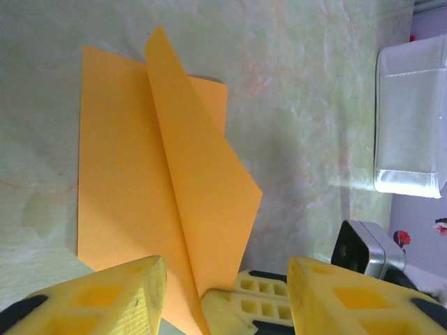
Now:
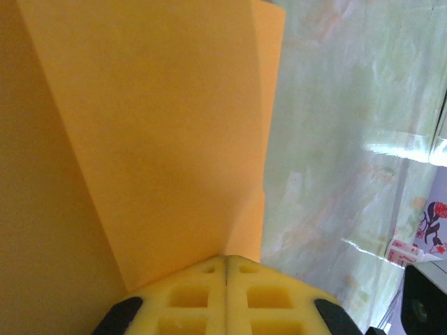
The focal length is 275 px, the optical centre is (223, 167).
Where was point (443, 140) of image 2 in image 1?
[381, 171]
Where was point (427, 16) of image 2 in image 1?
[331, 85]
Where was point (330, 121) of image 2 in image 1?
[265, 136]
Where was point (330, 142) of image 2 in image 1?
[267, 148]
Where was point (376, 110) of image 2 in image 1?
[301, 136]
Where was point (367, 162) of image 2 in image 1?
[302, 169]
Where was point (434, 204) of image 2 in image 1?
[398, 232]
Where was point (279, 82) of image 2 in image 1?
[230, 111]
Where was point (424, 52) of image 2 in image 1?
[337, 105]
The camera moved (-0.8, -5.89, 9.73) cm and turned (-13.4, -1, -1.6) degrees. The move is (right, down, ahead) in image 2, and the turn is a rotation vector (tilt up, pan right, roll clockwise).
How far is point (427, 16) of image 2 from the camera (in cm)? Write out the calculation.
Same point in image 1: (331, 85)
Lens distortion: small
With the camera's turn undone = (331, 85) rotated by (13.4, 1, 1.6) degrees = (352, 11)
Parallax in x = 352 − 427 = -75 px
Pixels from centre = 352 − 223 = 129 px
Depth = (focal length × move right − pixels from centre × move ahead) / parallax = (275 × (-0.8) − 129 × 9.73) / (-75) = (-220 − 1255.17) / (-75) = -1475.17 / (-75) = 19.7 cm
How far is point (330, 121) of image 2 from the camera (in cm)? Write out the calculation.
Same point in image 1: (265, 136)
Lens distortion: small
With the camera's turn undone = (265, 136) rotated by (13.4, 1, 1.6) degrees = (274, 69)
Parallax in x = 274 − 330 = -56 px
Pixels from centre = 274 − 223 = 51 px
Depth = (focal length × move right − pixels from centre × move ahead) / parallax = (275 × (-0.8) − 51 × 9.73) / (-56) = (-220 − 496.23) / (-56) = -716.23 / (-56) = 12.8 cm
